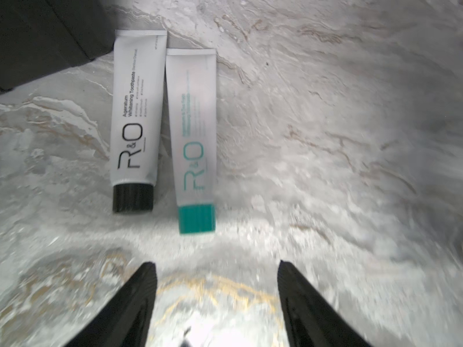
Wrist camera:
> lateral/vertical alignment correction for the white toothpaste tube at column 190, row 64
Left 28 mm / up 87 mm.
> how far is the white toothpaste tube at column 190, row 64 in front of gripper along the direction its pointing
144 mm.
